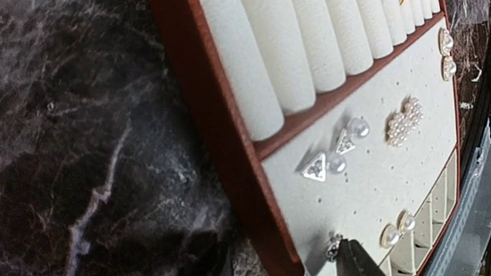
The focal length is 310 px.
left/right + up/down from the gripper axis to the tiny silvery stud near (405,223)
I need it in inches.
2.3 to the right; 0.9 down
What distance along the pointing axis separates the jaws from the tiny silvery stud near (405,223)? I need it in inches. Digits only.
1.2
